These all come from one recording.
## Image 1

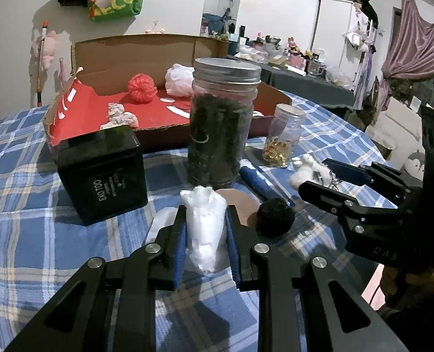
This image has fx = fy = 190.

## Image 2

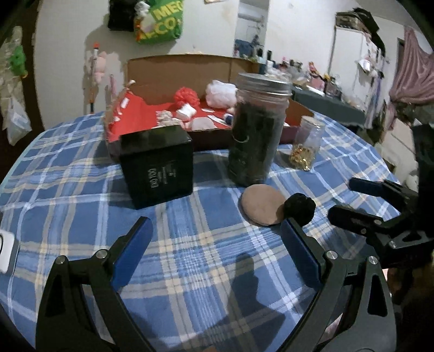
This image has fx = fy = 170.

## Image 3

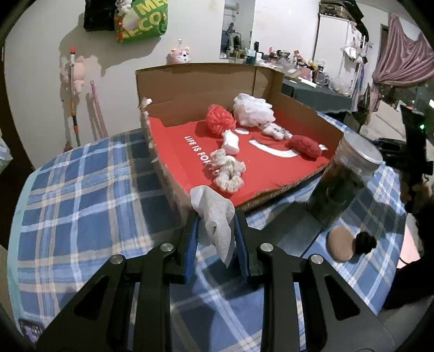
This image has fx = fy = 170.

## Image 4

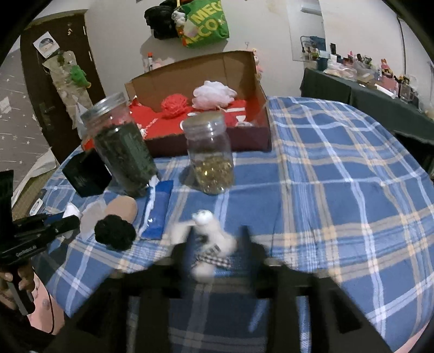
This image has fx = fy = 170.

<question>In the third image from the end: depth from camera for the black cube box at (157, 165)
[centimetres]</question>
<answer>14.2 cm.</answer>
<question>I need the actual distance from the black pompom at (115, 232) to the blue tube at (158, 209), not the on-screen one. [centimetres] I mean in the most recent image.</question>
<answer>roughly 5.2 cm</answer>
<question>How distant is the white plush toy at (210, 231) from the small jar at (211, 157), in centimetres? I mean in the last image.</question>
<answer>I'd say 6.7 cm.</answer>
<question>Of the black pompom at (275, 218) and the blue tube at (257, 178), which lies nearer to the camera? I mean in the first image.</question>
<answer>The black pompom is closest.</answer>
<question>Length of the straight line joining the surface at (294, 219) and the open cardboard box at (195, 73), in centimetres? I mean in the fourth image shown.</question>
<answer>The distance is about 41.5 cm.</answer>
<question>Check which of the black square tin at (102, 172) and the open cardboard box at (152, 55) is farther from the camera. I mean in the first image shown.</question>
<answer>I think the open cardboard box.</answer>
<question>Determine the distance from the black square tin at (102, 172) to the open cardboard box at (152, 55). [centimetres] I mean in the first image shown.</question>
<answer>About 35.5 cm.</answer>
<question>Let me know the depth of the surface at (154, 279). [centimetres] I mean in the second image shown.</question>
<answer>Close to 10.7 cm.</answer>
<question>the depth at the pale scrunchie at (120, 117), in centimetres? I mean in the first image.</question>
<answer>Approximately 23.6 cm.</answer>
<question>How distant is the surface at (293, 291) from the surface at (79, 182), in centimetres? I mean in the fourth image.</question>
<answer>They're about 30.5 cm apart.</answer>
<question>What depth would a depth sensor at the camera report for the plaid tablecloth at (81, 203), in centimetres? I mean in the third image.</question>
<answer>18.7 cm, roughly.</answer>
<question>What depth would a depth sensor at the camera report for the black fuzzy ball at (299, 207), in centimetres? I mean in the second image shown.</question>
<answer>Approximately 14.2 cm.</answer>
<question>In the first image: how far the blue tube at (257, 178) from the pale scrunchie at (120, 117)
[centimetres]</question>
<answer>I get 20.0 cm.</answer>
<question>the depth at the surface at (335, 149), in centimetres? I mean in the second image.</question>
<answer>Around 32.0 cm.</answer>
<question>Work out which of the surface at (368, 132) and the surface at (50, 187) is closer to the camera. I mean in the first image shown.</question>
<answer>The surface at (50, 187) is closer.</answer>
